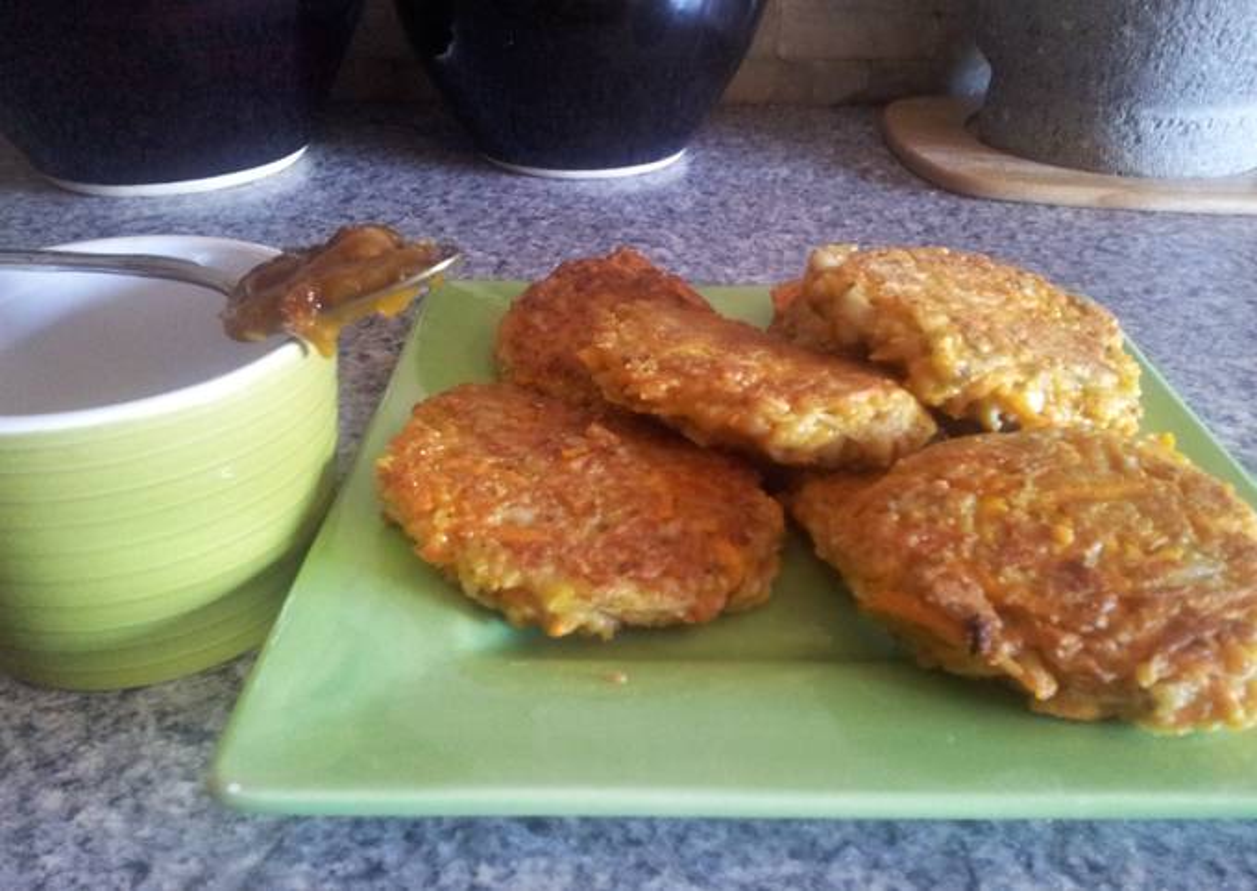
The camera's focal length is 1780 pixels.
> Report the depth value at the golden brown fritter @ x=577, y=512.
~36.1 cm
